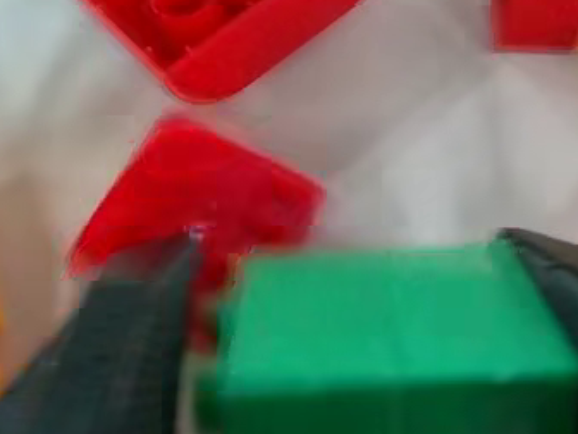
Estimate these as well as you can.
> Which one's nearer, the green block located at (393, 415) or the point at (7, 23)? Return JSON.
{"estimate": "green block located at (393, 415)"}
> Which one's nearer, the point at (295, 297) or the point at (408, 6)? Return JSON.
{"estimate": "point at (295, 297)"}
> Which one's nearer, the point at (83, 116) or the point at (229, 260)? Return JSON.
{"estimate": "point at (229, 260)"}
